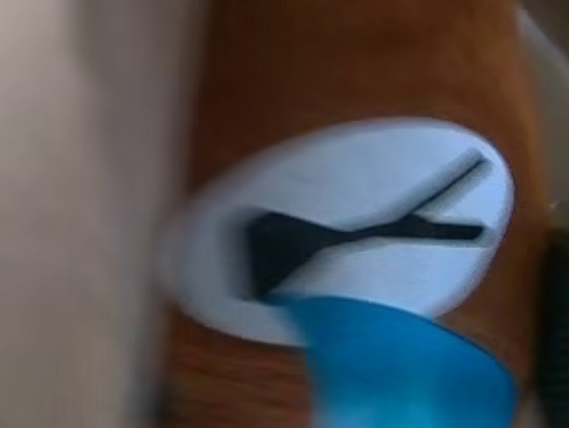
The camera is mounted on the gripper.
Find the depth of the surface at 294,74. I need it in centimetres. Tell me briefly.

About 8cm.

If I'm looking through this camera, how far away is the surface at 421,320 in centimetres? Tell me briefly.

It's roughly 9cm from the lens.

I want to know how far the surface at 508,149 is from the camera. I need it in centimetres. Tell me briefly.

Roughly 9cm.

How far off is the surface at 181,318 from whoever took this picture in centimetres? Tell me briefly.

8cm.

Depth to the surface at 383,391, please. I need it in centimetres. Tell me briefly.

That's 9cm.

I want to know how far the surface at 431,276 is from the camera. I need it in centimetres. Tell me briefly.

Roughly 9cm from the viewpoint.

